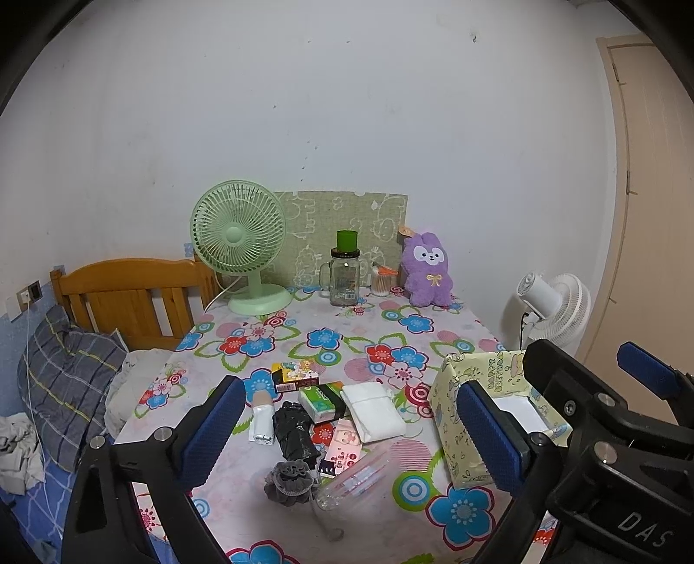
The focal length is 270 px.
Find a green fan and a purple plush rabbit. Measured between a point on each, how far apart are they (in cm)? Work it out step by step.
Green fan: at (243, 243), depth ≈ 51.5 cm
Purple plush rabbit: at (427, 269), depth ≈ 68.9 cm
Offset in the image plane ≈ 43.0 cm
Depth offset = 68.9 − 51.5 = 17.4 cm
Straight-line distance = √(offset in the image plane² + depth offset²) = √(43.0² + 17.4²) = 46.4 cm
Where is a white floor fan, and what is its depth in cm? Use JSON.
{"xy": [551, 304], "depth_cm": 69.3}
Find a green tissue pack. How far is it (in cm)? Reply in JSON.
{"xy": [323, 401], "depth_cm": 33.7}
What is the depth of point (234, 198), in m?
0.475
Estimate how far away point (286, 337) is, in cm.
54.8
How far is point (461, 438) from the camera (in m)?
0.241
